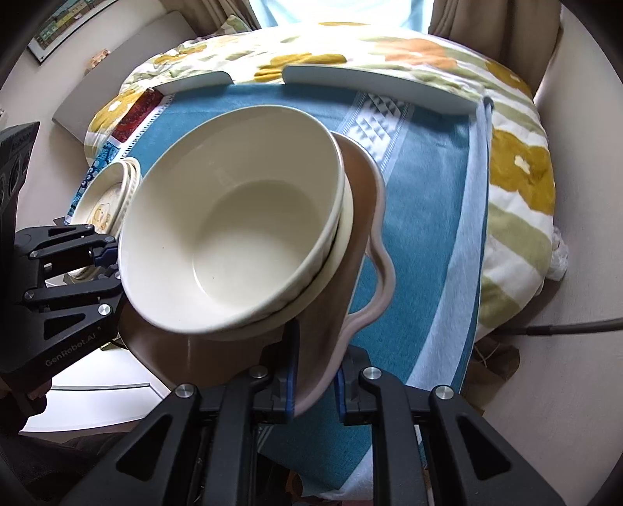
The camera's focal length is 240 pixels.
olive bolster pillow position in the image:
olive bolster pillow not visible
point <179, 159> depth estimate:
11 cm
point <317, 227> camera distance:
11 cm
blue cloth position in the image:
<425, 218>
